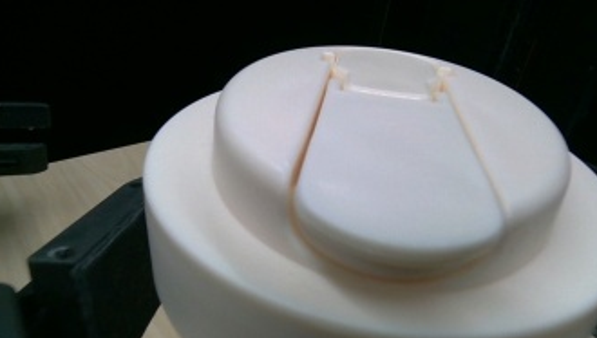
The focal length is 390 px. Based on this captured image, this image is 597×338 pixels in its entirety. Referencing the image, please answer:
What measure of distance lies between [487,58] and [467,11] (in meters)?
0.20

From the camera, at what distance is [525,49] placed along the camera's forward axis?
157.7cm

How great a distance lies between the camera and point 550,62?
1.46 metres

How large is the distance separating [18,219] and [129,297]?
42.1 cm

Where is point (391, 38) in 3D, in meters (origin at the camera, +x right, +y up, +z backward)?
(0.393, 0.549, -1.619)

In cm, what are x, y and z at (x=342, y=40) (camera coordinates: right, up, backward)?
(17.4, 50.4, -151.8)

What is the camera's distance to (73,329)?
6.4 cm

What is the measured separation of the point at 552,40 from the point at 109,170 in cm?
160.1

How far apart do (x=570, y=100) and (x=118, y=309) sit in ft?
5.68

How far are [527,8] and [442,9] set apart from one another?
0.34 m

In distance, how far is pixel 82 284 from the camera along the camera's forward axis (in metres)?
0.06

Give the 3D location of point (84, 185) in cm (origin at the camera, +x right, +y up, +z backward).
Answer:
(-24.9, -1.9, -47.1)

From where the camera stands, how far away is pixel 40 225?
0.41m

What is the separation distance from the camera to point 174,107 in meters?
1.24

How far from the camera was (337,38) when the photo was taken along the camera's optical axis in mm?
1498

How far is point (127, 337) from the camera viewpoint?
0.07 m

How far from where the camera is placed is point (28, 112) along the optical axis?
398mm
